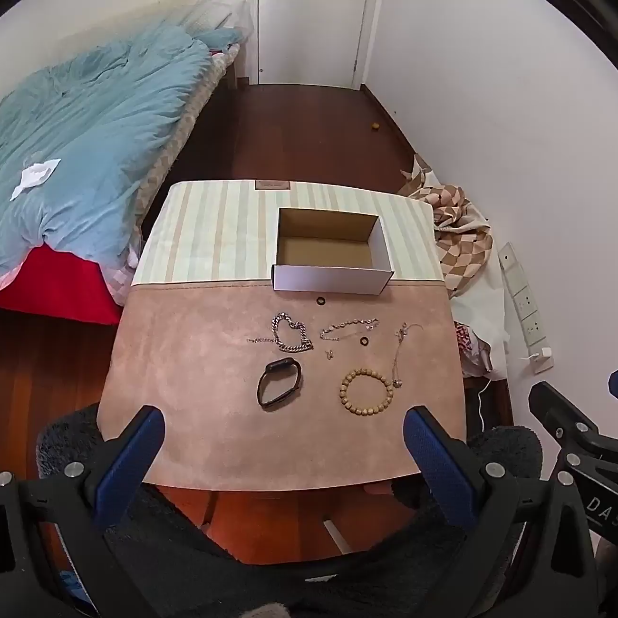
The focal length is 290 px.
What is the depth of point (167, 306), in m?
0.424
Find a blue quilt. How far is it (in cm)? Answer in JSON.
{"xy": [101, 112], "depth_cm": 51.3}
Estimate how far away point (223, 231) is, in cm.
48.8
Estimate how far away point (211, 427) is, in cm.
35.1
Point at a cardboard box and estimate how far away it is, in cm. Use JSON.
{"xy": [326, 249], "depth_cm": 46.8}
